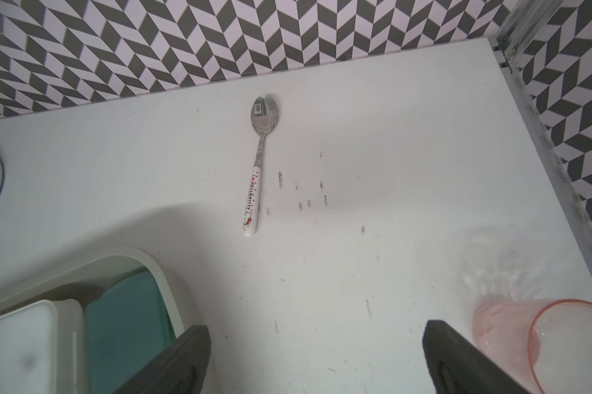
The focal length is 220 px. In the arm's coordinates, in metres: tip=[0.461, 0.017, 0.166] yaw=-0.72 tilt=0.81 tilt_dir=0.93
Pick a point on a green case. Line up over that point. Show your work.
Green case: pixel (128, 319)
Spot straight below the gripper: (314, 303)
Gap right in the picture: about -0.170 m
Gap up in the picture: about -0.013 m
Picture right, in the arm's axes = (cos(yaw), sin(yaw)) = (cos(-0.72), sin(-0.72)) = (0.752, -0.659)
Picture up, in the arm's axes = (-sin(yaw), cos(yaw)) = (0.659, 0.752)
Move = gap right * picture right + gap up * picture up = -0.170 * (0.752, -0.659) + (-0.013) * (0.659, 0.752) = (-0.136, 0.102) m
Goal = tip + move = (0.461, 0.017) + (-0.136, 0.102) = (0.325, 0.119) m
Distance to move = sqrt((-0.136)^2 + 0.102^2) = 0.170 m
Lined up before the move (within 0.02 m)? 0.170 >= 0.02, so no
